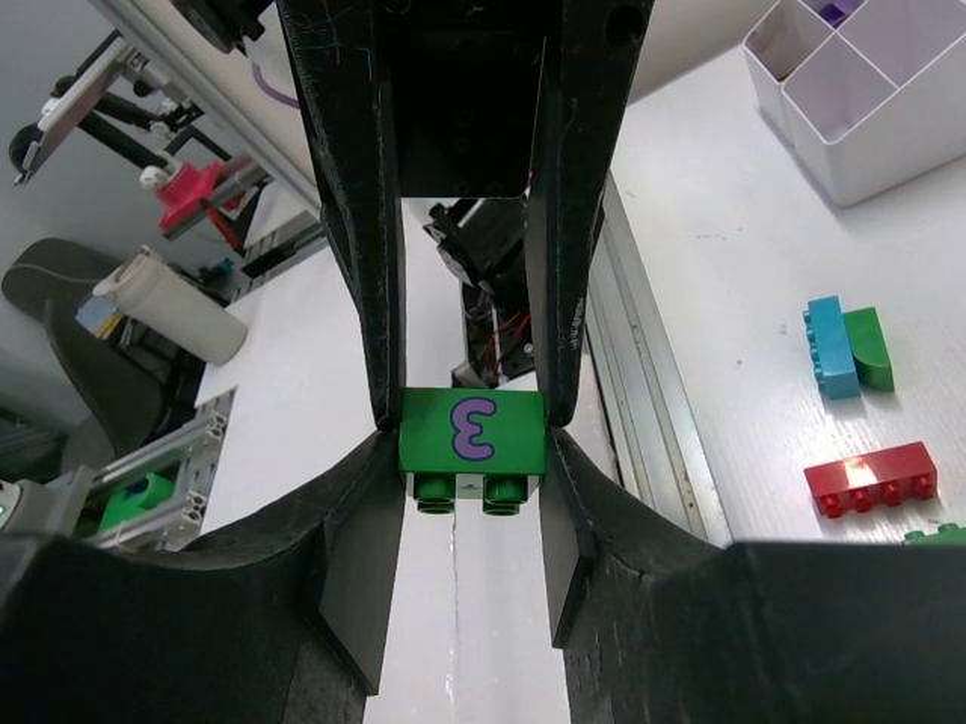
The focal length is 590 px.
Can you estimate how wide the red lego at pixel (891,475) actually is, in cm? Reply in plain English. roughly 2.9 centimetres
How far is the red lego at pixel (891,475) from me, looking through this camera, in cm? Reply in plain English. Close to 32.8 centimetres.
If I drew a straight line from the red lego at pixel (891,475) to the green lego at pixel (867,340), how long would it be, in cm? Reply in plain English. It comes to 9.4 centimetres.
